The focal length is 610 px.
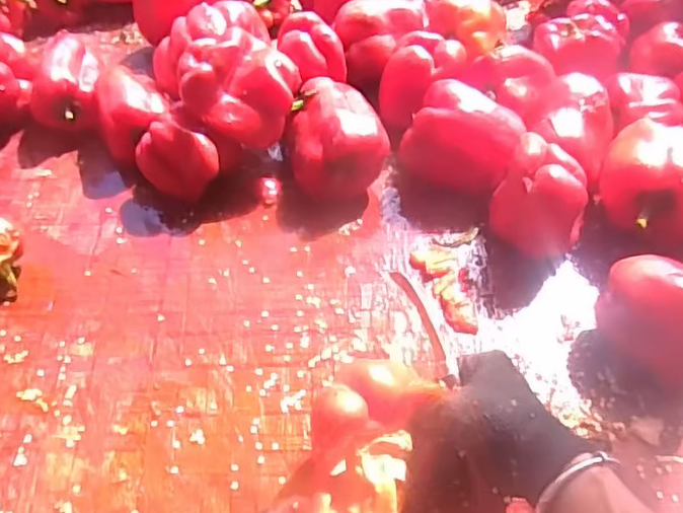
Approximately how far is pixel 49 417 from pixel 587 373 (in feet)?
1.409

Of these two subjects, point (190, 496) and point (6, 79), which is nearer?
point (190, 496)

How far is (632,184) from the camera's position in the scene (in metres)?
0.533

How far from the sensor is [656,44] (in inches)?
26.56

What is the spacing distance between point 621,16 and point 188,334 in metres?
0.608

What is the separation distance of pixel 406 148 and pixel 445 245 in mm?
104

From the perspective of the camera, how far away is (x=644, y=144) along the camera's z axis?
0.530 m

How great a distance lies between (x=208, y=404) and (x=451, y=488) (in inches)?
7.75

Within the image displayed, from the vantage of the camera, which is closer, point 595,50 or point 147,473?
point 147,473

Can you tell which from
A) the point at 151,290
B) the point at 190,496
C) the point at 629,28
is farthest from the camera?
the point at 629,28

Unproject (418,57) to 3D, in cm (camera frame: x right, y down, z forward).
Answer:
(7.6, -19.9, 60.8)

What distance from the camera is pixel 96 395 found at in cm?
48.7

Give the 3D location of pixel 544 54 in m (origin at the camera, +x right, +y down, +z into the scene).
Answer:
(0.220, -0.219, 0.659)

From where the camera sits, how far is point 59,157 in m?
0.659

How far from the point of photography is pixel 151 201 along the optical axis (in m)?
0.632

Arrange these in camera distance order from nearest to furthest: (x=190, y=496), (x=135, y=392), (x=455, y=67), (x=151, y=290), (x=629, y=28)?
1. (x=190, y=496)
2. (x=135, y=392)
3. (x=151, y=290)
4. (x=455, y=67)
5. (x=629, y=28)

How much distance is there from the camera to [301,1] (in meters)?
0.790

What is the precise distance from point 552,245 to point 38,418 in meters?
0.450

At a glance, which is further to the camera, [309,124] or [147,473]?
[309,124]

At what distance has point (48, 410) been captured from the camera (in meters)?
0.481

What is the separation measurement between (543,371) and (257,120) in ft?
1.106

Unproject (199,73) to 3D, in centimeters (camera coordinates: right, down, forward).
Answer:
(-12.8, -16.5, 54.9)

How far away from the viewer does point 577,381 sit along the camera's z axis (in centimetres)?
48.7
